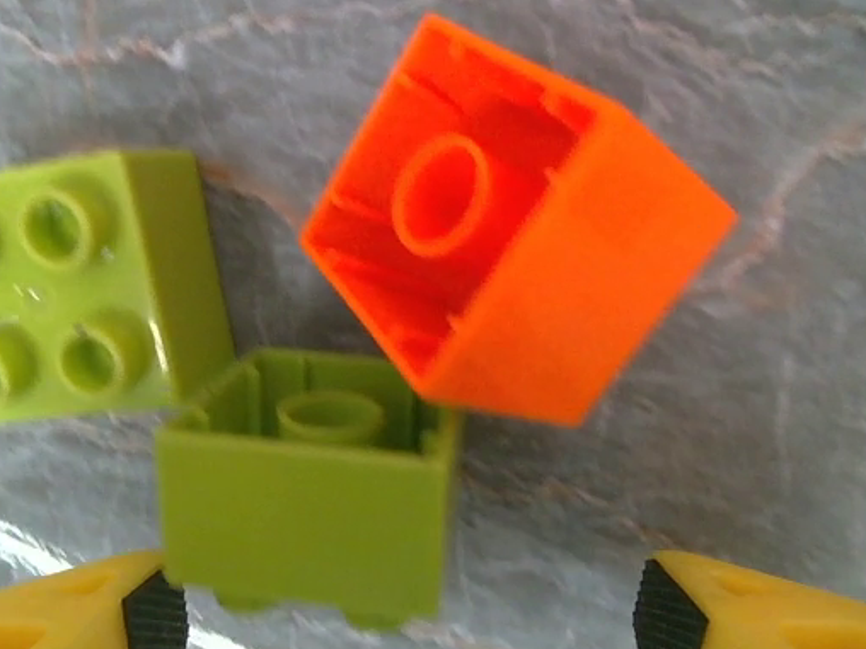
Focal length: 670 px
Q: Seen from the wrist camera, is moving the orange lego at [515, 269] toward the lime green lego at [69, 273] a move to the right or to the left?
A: left
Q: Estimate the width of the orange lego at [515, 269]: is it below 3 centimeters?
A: no
